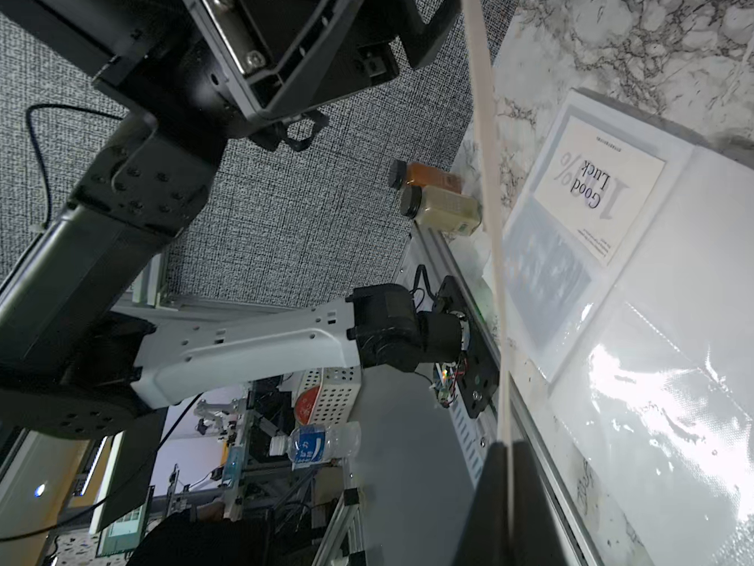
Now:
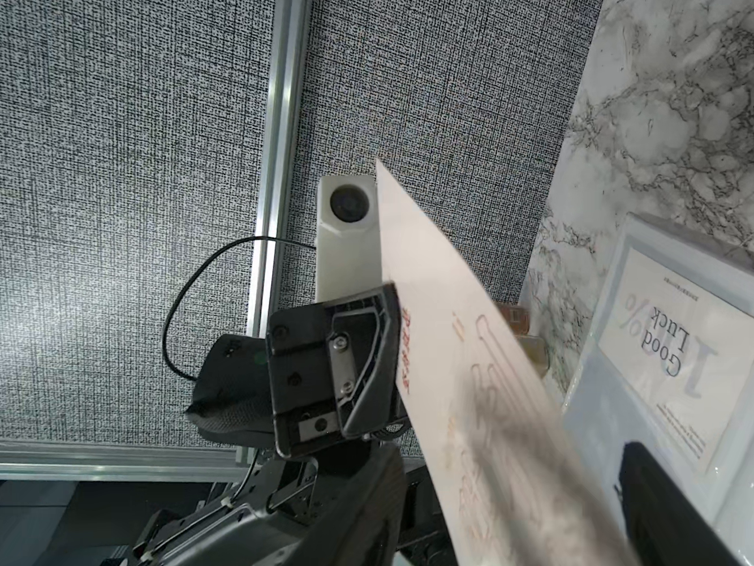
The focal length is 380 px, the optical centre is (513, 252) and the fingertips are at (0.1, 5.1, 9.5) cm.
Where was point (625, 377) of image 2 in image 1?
[554, 215]
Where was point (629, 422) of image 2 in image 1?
[552, 246]
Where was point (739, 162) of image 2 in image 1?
[666, 50]
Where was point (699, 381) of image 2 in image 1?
[612, 208]
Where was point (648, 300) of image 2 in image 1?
[580, 156]
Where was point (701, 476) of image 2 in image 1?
[603, 268]
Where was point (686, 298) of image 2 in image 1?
[611, 150]
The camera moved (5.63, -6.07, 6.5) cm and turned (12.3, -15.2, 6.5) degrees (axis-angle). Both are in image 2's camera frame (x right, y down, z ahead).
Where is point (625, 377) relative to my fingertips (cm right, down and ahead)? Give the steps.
In image 1: (554, 215)
Lens distortion: small, but non-square pixels can throw off triangulation
Depth by eye ~ 32.6 cm
Right of the camera ~ 9.7 cm
Down from the camera ~ 10.1 cm
From the fingertips = (right, down, depth) - fingertips = (9.7, 10.1, 32.6) - (0.1, 5.1, 9.5) = (9.6, 5.0, 23.1) cm
Is that point where the fingertips would close? no
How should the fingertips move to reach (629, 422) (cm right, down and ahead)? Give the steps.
In image 1: (552, 246)
Lens distortion: small, but non-square pixels can throw off triangulation
Depth by eye ~ 30.9 cm
Right of the camera ~ 9.5 cm
Down from the camera ~ 13.0 cm
From the fingertips = (right, down, depth) - fingertips = (9.5, 13.0, 30.9) - (0.1, 5.1, 9.5) = (9.4, 7.9, 21.4) cm
Is that point where the fingertips would close? no
